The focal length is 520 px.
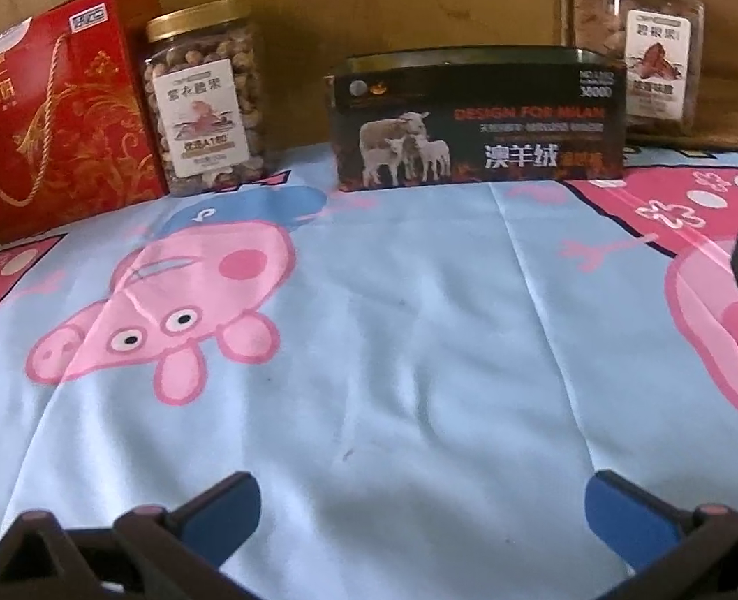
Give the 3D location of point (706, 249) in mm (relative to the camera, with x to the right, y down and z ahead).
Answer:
(184, -32, 242)

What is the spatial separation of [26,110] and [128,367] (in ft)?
0.965

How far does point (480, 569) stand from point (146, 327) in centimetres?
20.3

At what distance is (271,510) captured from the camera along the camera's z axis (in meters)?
0.161

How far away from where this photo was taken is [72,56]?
13.24 inches

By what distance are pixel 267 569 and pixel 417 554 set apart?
0.047m

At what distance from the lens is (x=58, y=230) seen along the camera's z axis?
1.343 feet

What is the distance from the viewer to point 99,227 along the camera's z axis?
384 millimetres

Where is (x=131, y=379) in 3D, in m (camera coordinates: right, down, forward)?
(-0.112, 0.034, 0.223)

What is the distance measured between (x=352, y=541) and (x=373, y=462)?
0.031 m

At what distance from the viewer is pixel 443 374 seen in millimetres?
199

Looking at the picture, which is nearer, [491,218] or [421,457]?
[421,457]

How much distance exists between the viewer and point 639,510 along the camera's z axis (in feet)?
0.324

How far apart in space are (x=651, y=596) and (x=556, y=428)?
11.8 centimetres

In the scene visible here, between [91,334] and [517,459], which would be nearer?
[517,459]

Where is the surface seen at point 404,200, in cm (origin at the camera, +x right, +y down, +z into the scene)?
(2.2, -6.3, 32.7)

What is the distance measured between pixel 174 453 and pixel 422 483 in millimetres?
96

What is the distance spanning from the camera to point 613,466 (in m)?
0.153

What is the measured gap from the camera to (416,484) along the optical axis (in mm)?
161

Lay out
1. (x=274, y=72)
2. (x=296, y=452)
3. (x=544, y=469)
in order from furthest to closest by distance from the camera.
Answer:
1. (x=274, y=72)
2. (x=296, y=452)
3. (x=544, y=469)

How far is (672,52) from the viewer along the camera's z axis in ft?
1.147

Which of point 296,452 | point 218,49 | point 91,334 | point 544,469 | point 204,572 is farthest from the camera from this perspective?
point 218,49

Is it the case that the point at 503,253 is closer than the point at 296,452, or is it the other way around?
the point at 296,452
